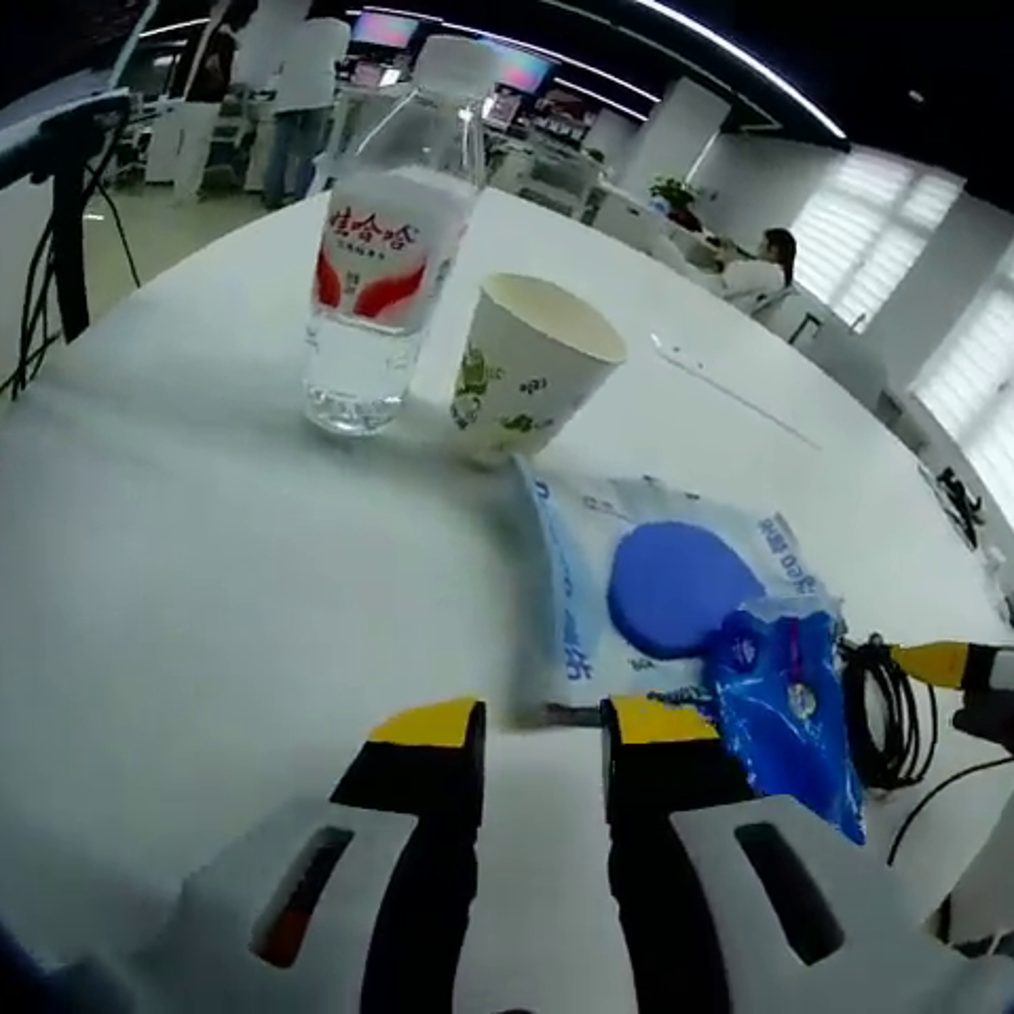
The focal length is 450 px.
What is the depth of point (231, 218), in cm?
178.9
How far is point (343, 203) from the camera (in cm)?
11.9
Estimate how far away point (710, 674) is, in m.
0.187
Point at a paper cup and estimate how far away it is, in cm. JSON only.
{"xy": [539, 353], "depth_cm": 16.9}
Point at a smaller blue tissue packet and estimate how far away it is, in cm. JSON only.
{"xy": [770, 677], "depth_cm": 18.6}
